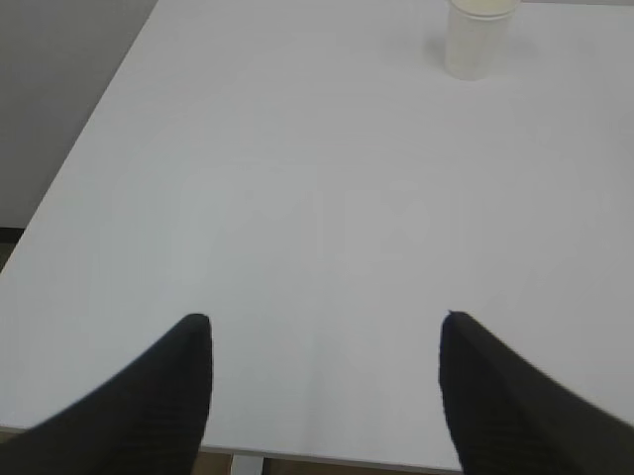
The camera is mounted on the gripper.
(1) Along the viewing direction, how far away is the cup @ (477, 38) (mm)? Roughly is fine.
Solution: 507
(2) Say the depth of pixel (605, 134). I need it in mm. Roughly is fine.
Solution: 504
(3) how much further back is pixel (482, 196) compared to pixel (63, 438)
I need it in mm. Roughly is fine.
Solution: 371
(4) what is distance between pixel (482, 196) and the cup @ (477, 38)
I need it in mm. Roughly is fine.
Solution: 181
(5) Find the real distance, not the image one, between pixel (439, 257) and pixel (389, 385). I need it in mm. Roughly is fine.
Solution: 115
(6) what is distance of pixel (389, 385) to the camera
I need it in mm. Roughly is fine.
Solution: 338
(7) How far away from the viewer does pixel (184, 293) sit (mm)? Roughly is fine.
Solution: 388
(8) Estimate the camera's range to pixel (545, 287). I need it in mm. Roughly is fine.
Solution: 381
